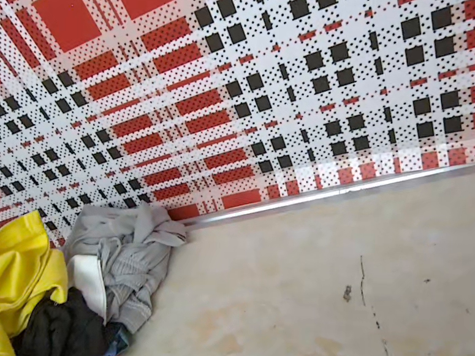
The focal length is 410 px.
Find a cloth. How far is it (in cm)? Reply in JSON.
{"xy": [133, 239], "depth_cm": 58.7}
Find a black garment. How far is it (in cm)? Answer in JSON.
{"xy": [64, 340], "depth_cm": 46.5}
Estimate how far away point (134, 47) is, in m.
0.554
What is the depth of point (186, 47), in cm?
54.0
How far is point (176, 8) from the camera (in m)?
0.511
